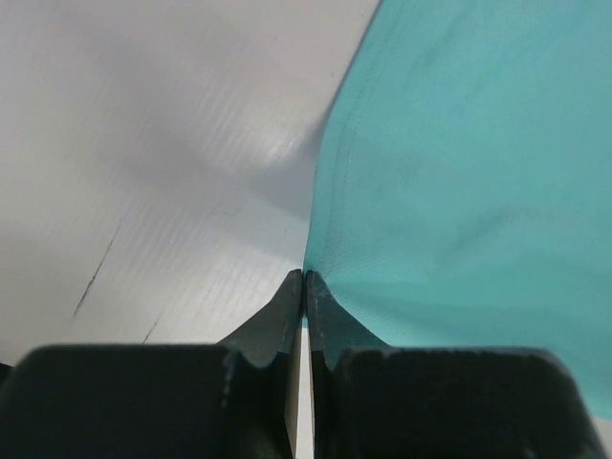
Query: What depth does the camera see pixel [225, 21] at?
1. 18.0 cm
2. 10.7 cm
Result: 1. 18.0 cm
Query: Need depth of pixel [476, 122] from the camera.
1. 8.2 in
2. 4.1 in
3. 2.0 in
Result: 1. 8.2 in
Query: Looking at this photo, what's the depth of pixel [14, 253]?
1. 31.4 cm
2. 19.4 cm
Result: 2. 19.4 cm
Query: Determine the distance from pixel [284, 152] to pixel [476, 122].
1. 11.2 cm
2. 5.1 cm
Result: 1. 11.2 cm
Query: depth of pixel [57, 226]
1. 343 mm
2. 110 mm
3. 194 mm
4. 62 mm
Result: 3. 194 mm
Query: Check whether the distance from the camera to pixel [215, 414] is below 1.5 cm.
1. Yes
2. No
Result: 2. No
